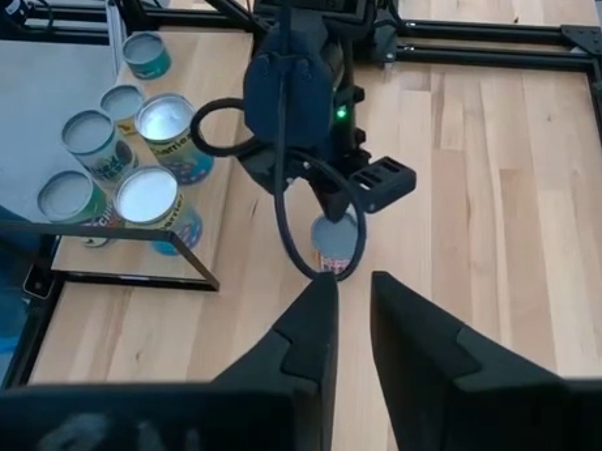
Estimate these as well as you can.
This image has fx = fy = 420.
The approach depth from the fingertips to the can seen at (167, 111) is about 41 cm.
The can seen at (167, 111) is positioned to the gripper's left.
